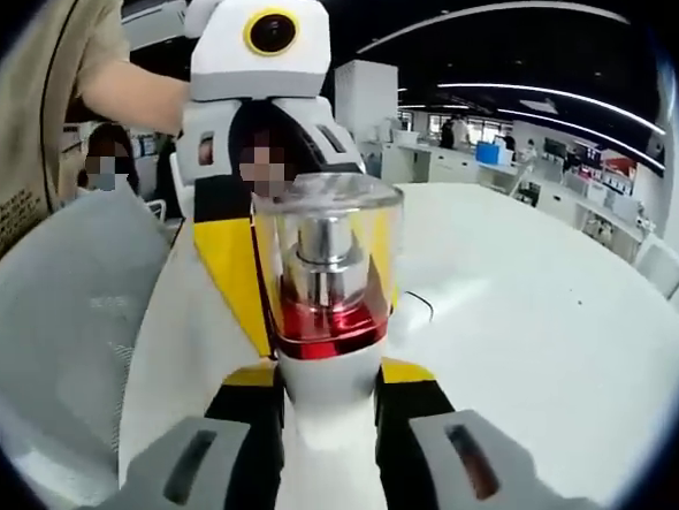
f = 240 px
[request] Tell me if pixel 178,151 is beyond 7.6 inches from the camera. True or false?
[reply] false
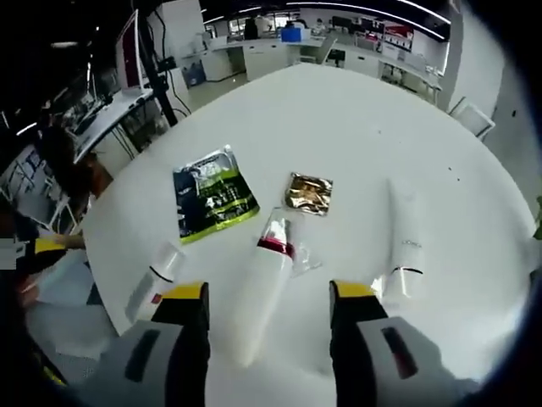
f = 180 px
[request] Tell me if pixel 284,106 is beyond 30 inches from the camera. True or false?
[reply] false
